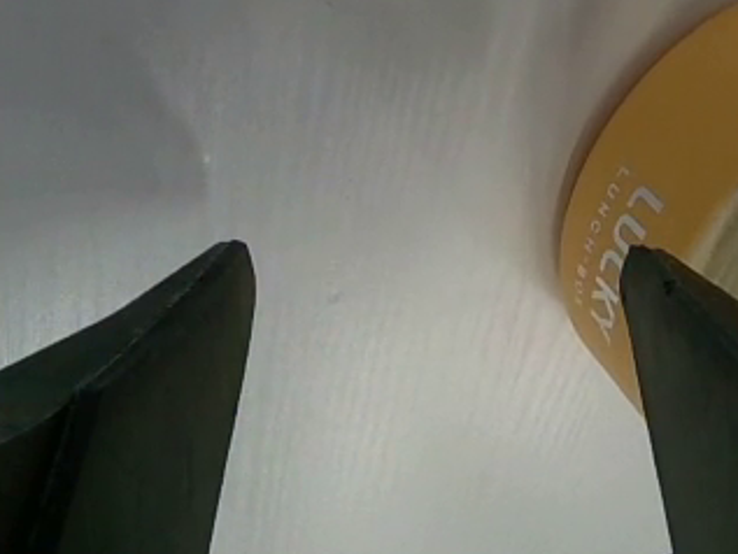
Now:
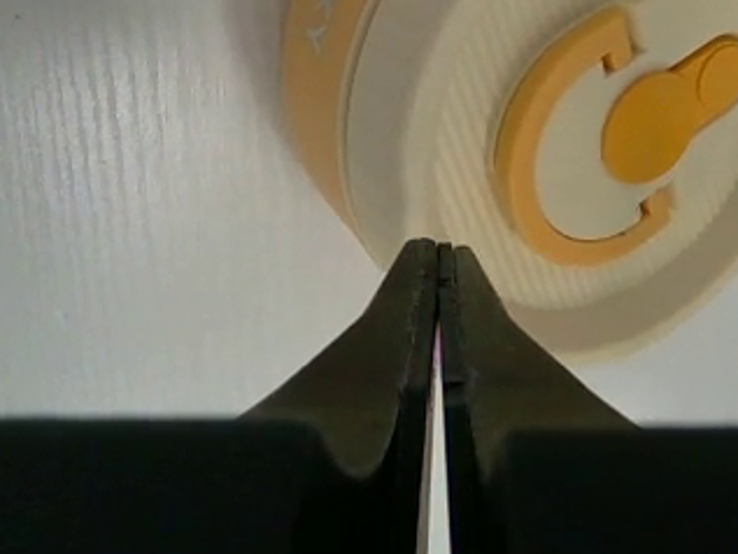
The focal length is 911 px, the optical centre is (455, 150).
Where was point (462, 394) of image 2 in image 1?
on the gripper
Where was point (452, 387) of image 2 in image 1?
on the gripper
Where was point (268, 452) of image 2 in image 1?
on the gripper
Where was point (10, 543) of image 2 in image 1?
on the gripper
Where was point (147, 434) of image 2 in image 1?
on the gripper
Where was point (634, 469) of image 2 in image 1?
on the gripper
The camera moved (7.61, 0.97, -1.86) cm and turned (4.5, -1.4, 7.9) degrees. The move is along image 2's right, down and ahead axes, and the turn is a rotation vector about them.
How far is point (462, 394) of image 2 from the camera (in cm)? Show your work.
In image 1: it moves with the camera, so can't triangulate
Estimated depth ≈ 8.5 cm
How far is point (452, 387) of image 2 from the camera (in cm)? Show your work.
In image 1: it moves with the camera, so can't triangulate
Estimated depth ≈ 8.8 cm
